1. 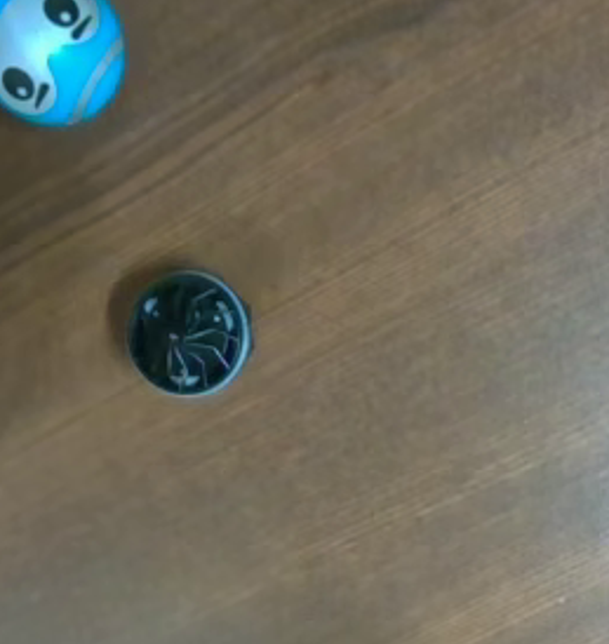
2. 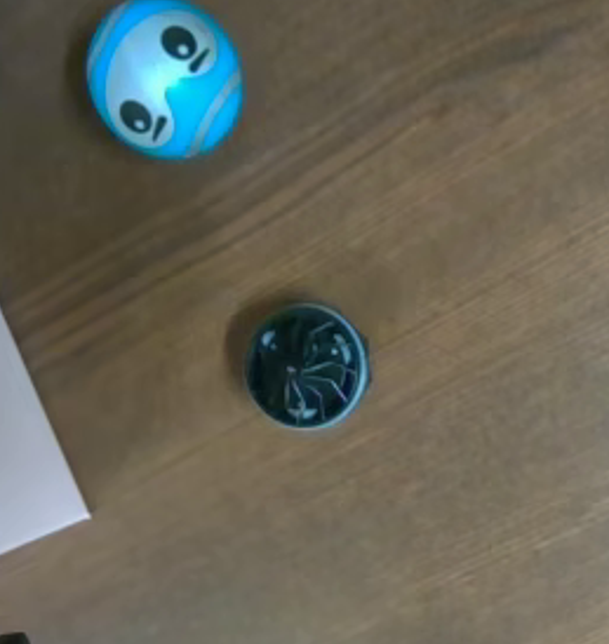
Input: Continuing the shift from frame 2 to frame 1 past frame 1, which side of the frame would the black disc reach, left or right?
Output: left
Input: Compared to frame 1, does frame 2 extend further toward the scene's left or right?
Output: left
